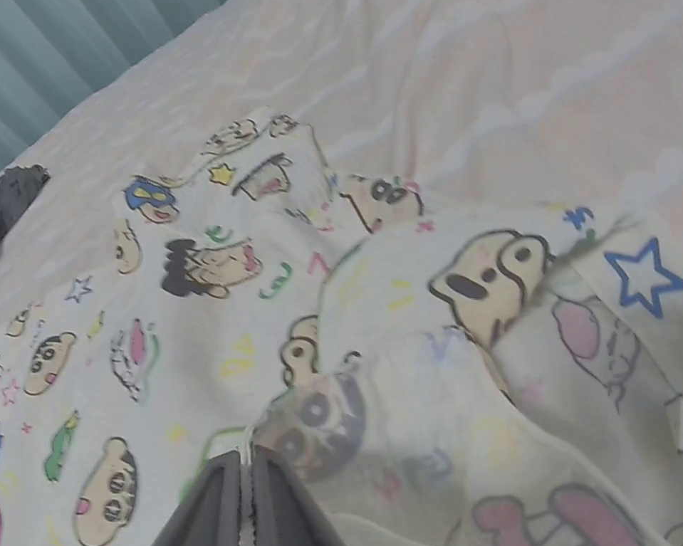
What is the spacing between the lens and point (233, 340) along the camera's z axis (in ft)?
0.56

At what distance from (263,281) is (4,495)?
21.5cm

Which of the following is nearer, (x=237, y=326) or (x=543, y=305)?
(x=543, y=305)

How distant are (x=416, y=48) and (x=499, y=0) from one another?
74 mm

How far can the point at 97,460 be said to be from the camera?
0.14 m

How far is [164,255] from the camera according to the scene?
191 mm

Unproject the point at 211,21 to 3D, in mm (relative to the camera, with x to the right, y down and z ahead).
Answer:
(-283, -620, 752)

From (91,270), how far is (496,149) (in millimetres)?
285

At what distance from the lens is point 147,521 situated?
11.7 centimetres

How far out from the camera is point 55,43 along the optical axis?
3.045 feet

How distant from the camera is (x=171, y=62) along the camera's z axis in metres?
0.65

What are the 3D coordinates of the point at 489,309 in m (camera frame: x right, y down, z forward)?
(0.046, 0.011, 0.115)

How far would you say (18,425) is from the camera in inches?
7.06

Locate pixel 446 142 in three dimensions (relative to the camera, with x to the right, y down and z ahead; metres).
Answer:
(0.058, -0.068, 0.194)

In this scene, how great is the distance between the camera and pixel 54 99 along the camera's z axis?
1.05 meters

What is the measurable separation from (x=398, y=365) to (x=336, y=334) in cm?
3.6

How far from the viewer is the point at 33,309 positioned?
0.24 meters

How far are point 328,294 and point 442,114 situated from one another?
12.5cm

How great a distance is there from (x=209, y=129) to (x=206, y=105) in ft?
0.20

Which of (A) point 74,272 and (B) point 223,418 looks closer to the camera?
(B) point 223,418

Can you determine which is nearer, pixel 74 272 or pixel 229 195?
pixel 229 195

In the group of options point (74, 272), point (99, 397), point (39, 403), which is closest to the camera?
point (99, 397)

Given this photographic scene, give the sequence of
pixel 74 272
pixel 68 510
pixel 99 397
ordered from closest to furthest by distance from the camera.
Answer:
pixel 68 510, pixel 99 397, pixel 74 272
